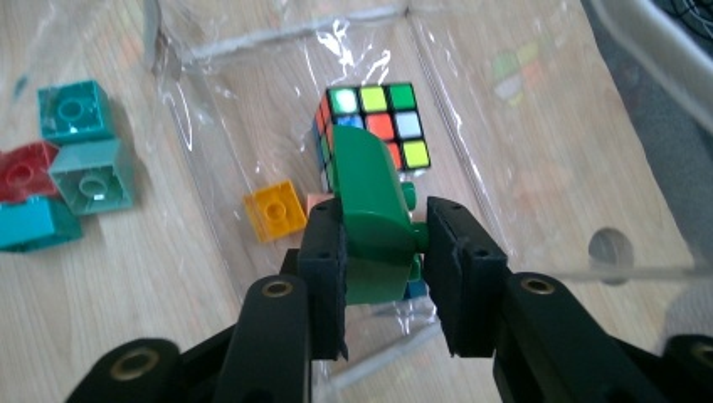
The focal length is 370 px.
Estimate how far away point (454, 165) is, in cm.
28.9
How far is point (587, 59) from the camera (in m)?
0.34
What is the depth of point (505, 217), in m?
0.29
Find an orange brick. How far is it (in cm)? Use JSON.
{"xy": [274, 209], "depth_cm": 22.9}
